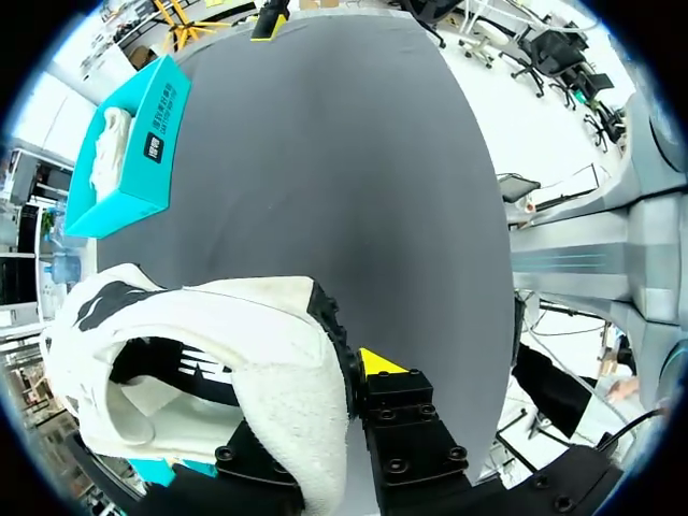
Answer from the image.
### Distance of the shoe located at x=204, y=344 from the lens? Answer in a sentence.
It's about 6.4 centimeters away.

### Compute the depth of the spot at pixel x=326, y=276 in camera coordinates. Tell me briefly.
35.0 centimeters, roughly.

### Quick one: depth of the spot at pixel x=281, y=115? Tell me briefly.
35.2 centimeters from the camera.

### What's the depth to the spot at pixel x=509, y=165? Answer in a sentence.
The spot at pixel x=509, y=165 sits about 114.2 centimeters away.

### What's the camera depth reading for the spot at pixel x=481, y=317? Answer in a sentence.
The depth is 35.9 centimeters.

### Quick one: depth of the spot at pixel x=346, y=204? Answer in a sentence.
I'd say 35.3 centimeters.

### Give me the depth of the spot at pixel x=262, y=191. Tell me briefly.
Roughly 34.9 centimeters from the viewpoint.

